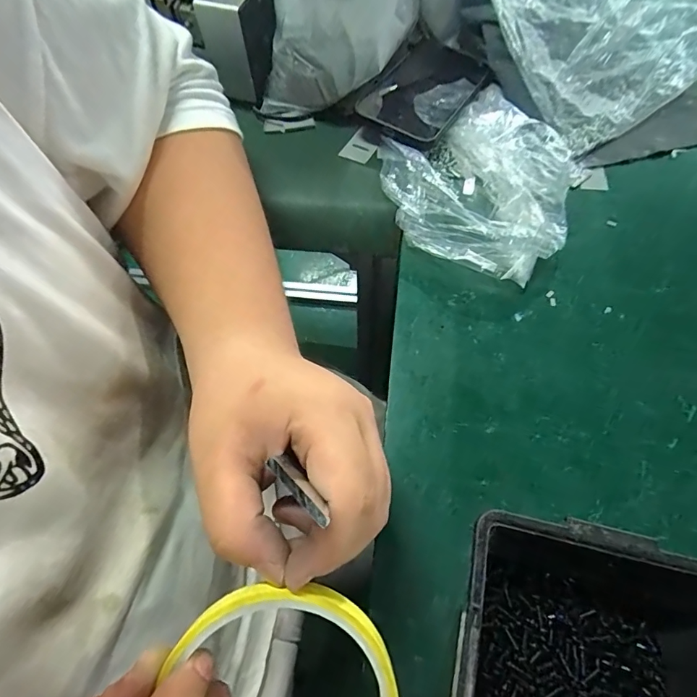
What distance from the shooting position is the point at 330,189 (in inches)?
14.37

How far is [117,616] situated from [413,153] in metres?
0.34

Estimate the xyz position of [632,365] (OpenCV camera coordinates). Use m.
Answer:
(0.184, 0.011, 0.291)

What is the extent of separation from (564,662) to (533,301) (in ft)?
0.69

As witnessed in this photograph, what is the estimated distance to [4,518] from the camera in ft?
0.61

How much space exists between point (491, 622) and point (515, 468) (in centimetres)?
8.2

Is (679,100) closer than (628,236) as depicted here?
No

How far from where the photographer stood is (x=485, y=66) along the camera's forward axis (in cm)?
41.4

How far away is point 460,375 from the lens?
0.960ft

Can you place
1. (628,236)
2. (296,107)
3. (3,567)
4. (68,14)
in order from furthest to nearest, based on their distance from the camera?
1. (296,107)
2. (628,236)
3. (68,14)
4. (3,567)

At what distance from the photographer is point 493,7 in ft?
1.30

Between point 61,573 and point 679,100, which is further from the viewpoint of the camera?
point 679,100

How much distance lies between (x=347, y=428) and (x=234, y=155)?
0.21 meters

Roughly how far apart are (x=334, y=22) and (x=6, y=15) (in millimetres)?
242

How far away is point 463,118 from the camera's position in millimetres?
365

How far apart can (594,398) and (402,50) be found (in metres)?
0.37

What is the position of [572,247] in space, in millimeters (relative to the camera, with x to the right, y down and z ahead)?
(165, -75, 331)

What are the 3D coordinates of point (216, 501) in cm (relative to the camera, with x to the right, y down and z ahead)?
(-5.0, 5.7, 16.8)

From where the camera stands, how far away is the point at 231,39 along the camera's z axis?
0.36 meters

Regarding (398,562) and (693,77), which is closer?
(398,562)

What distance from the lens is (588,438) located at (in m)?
0.27

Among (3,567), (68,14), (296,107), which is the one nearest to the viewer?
(3,567)

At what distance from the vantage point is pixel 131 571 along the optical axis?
0.23 metres
